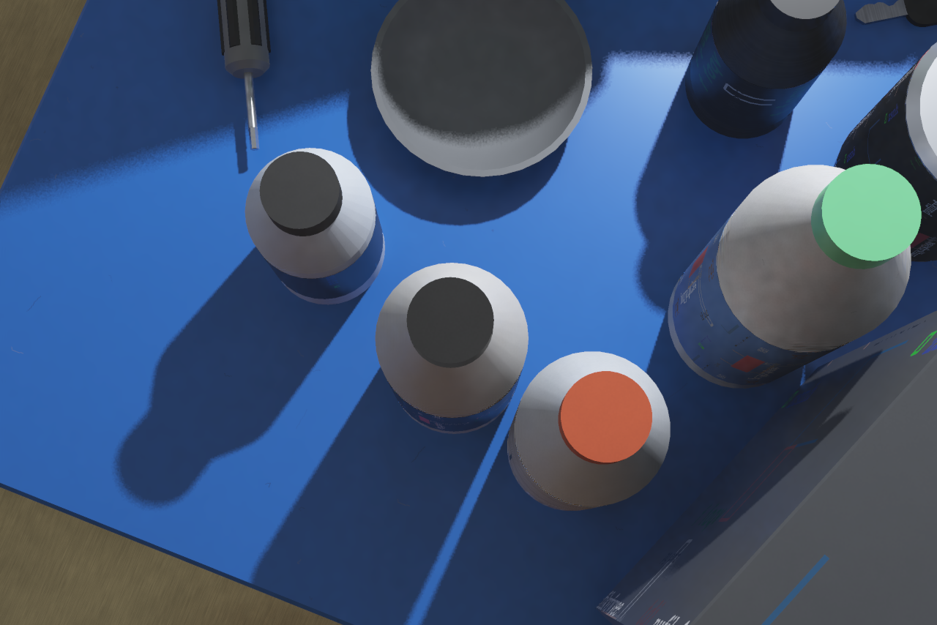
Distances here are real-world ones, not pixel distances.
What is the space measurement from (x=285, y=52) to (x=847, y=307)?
303 millimetres

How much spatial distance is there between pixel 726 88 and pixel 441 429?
0.618 ft

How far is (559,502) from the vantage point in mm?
517

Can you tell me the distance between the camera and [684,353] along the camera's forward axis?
1.955 ft

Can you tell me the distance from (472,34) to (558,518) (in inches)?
8.84

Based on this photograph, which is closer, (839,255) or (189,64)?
(839,255)

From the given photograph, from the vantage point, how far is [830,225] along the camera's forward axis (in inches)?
16.07

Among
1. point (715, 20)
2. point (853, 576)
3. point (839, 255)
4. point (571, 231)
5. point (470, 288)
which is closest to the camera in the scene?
point (853, 576)

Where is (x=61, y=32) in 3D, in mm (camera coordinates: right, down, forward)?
(-415, -285, 1383)

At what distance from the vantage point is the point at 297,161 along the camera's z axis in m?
0.511

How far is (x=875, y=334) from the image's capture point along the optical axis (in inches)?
23.94

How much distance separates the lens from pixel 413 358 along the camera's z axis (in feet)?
1.593

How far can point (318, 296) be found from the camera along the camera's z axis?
0.590m

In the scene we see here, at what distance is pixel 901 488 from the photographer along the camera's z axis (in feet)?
1.257

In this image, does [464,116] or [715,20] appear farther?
[464,116]

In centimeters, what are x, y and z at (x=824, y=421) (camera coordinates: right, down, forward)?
(12.2, 3.7, 46.5)

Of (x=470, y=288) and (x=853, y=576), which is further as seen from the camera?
(x=470, y=288)

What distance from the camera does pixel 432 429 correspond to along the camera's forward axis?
1.965 feet

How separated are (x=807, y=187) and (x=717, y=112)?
0.162 meters

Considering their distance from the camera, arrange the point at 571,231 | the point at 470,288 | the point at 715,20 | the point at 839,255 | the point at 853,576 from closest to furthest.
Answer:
the point at 853,576
the point at 839,255
the point at 470,288
the point at 715,20
the point at 571,231

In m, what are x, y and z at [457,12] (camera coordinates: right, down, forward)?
(-0.005, -0.138, 0.624)

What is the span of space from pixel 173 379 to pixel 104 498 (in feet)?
0.196

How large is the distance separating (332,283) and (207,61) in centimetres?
13.9
